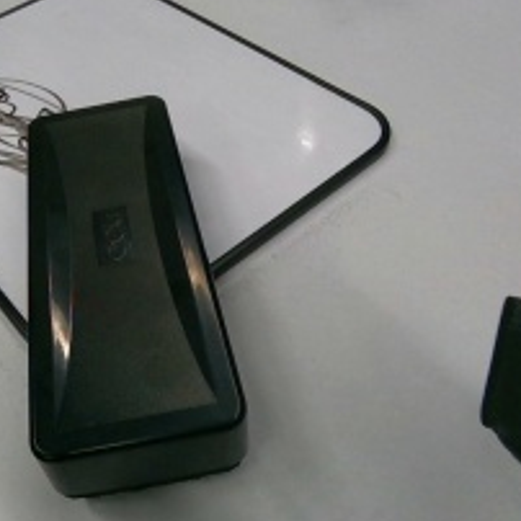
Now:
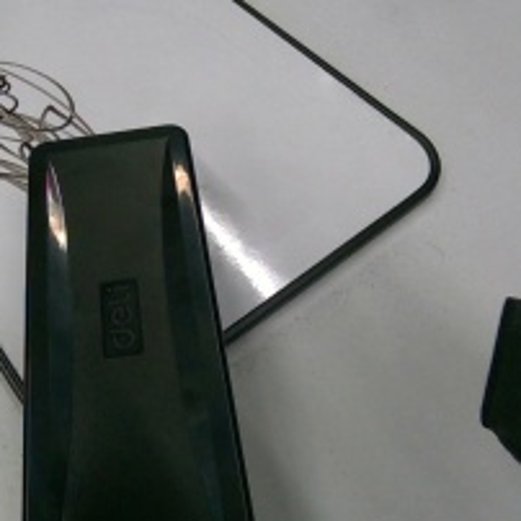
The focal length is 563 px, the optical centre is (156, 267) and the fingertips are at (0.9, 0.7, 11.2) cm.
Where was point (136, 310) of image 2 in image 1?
[126, 229]
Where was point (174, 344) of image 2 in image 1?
[160, 251]
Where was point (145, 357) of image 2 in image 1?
[136, 262]
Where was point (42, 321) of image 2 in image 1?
[42, 247]
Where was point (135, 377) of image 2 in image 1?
[127, 277]
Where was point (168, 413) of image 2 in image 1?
[159, 301]
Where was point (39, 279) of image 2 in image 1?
[39, 215]
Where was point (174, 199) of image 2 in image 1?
[155, 147]
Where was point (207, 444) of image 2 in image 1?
[194, 320]
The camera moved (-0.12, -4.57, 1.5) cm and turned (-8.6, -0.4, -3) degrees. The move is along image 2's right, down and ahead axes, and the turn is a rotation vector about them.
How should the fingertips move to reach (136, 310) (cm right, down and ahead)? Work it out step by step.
Match in image 1: (126, 229)
Lens distortion: small
Without the rotation = (126, 229) rotated by (8.6, 0.4, 3) degrees = (134, 141)
Shift in y = 141 − 310 = -169 px
Pixels from centre = 141 − 267 = -126 px
Depth = (focal length × move down − pixels from centre × move ahead) / shift = (563 × (-4.57) − (-126) × 1.5) / (-169) = (-2572.91 − (-189)) / (-169) = -2383.91 / (-169) = 14.1 cm
Right of the camera = (x − centre x) × depth / focal length = (136 − 156) × 14.1 / 563 = -0.5 cm
Down from the camera = (y − centre y) × depth / focal length = (310 − 267) × 14.1 / 563 = 1.1 cm
Offset = (right, down, depth) − fingertips = (-0.5, 1.1, 14.1) − (0.9, 0.7, 11.2) = (-1.4, 0.4, 2.9) cm
Between the fingers? no
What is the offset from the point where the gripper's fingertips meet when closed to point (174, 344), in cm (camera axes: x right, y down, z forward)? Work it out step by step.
Match in image 1: (160, 251)
Lens distortion: small
Without the rotation = (160, 251) rotated by (8.6, 0.4, 3) degrees = (167, 166)
Shift in y = 166 − 344 = -178 px
Pixels from centre = 166 − 267 = -101 px
Depth = (focal length × move down − pixels from centre × move ahead) / shift = (563 × (-4.57) − (-101) × 1.5) / (-178) = (-2572.91 − (-151.5)) / (-178) = -2421.41 / (-178) = 13.6 cm
Right of the camera = (x − centre x) × depth / focal length = (174 − 156) × 13.6 / 563 = 0.4 cm
Down from the camera = (y − centre y) × depth / focal length = (344 − 267) × 13.6 / 563 = 1.9 cm
Offset = (right, down, depth) − fingertips = (0.4, 1.9, 13.6) − (0.9, 0.7, 11.2) = (-0.5, 1.2, 2.4) cm
Between the fingers? no
